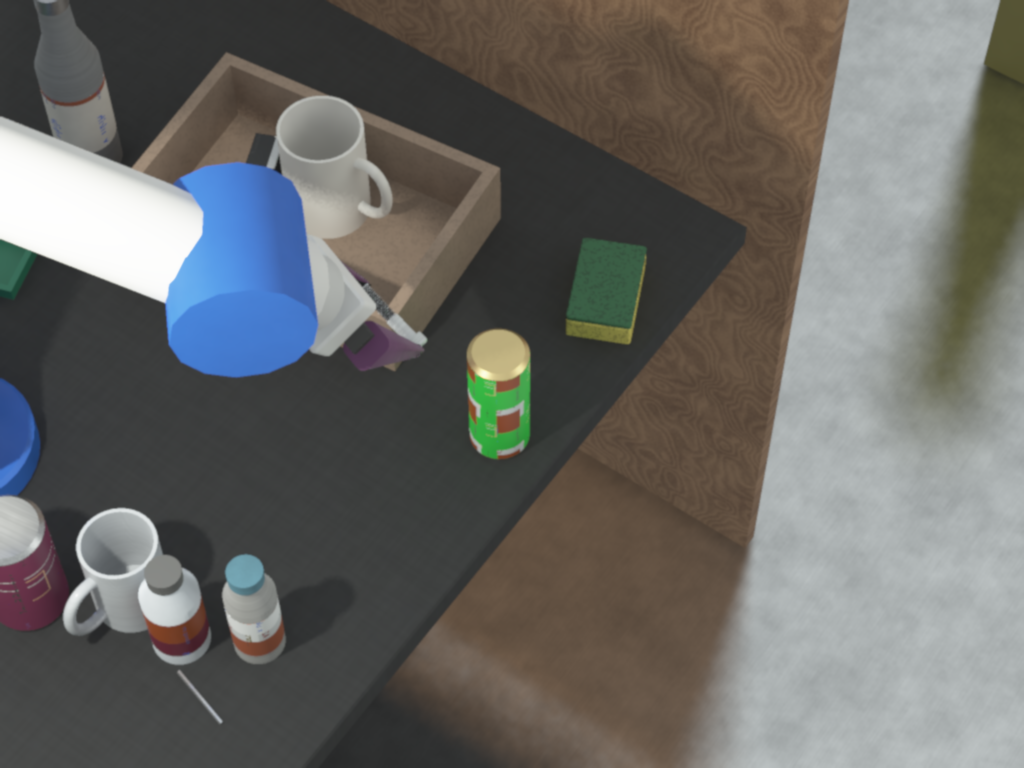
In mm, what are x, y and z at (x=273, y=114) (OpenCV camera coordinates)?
(-231, -261, 2128)

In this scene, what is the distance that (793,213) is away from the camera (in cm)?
220.5

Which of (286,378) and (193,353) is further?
(286,378)

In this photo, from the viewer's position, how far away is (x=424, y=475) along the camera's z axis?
1.933 meters

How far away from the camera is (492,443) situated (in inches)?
75.44

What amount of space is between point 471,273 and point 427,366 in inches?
4.40

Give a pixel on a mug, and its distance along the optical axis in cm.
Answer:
(333,180), 200.4 cm

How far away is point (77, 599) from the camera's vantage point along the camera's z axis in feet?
5.827

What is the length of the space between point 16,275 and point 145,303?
0.404 feet

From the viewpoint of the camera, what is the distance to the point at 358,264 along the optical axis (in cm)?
205.7

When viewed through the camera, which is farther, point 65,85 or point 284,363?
point 65,85

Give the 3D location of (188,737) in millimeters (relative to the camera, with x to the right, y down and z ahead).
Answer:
(-265, 290, 1796)

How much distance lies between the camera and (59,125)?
6.740ft

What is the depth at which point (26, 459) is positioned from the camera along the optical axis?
1.908 meters

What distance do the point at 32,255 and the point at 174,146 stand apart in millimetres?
168

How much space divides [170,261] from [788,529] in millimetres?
1373

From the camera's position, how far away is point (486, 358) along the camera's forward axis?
1.839m

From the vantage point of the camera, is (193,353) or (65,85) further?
(65,85)
